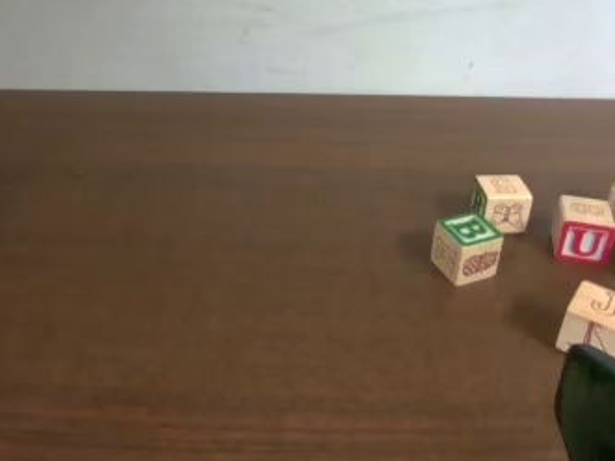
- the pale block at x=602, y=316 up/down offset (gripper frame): down: 0.128 m
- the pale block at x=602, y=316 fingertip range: 0.271 m
